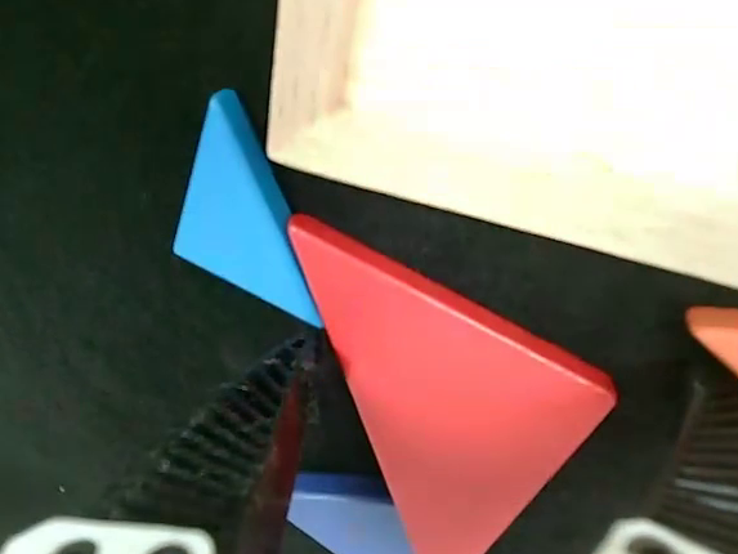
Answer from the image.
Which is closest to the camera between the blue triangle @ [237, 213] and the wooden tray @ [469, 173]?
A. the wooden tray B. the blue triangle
A
